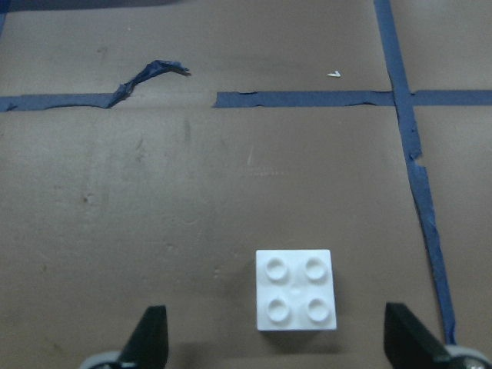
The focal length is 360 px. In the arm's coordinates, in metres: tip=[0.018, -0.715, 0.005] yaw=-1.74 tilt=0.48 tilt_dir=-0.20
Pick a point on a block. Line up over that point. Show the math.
Block: at (294, 278)
Where the gripper would land: (274, 315)
Gap right in the picture ≈ 0.008 m
Gap up in the picture ≈ 0.014 m
Picture right, in the arm's axes = (cos(yaw), sin(yaw)) = (cos(-1.74), sin(-1.74)) = (-0.168, -0.986)
Picture up, in the arm's axes = (-sin(yaw), cos(yaw)) = (0.986, -0.168)
Move = gap right × picture right + gap up × picture up = 0.008 × (-0.168, -0.986) + 0.014 × (0.986, -0.168) = (0.012, -0.010) m
Goal = tip + move = (0.018, -0.715) + (0.012, -0.010) = (0.030, -0.725) m
Distance to move = √(0.012² + (-0.010)²) = 0.016 m
Lined up to begin with (within 0.02 m)? 0.016 < 0.02, so yes
